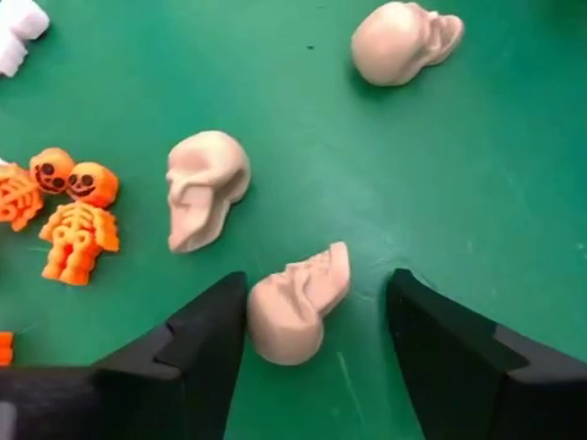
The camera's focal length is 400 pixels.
Looking at this photo, what's the depth of the spot at (94, 225)? Tell me briefly.
Depth: 10.9 centimetres.
Report the depth value at the beige skull @ (276, 320). Tell me briefly.
The camera is 9.3 centimetres from the beige skull @ (276, 320).
At what distance from the camera does the spot at (323, 127) appear? Tell me briefly.
I'd say 12.2 centimetres.
Given 20 centimetres, is the spot at (278, 249) nearer the camera than that?
Yep
Looking at this photo, what's the depth of the spot at (418, 293)? Tell me briefly.
Maybe 9.0 centimetres.
